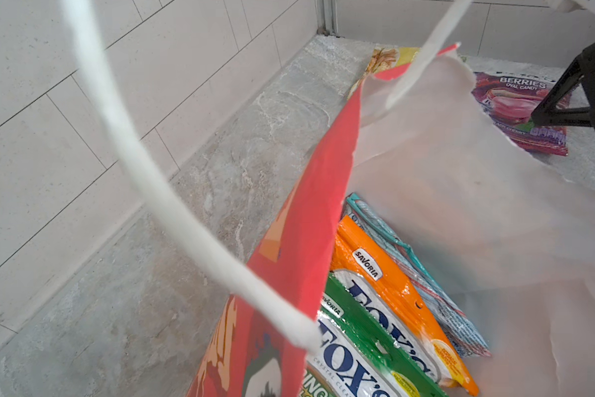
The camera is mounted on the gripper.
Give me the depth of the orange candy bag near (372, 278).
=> ~10 in.
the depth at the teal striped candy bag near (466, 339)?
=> ~11 in.
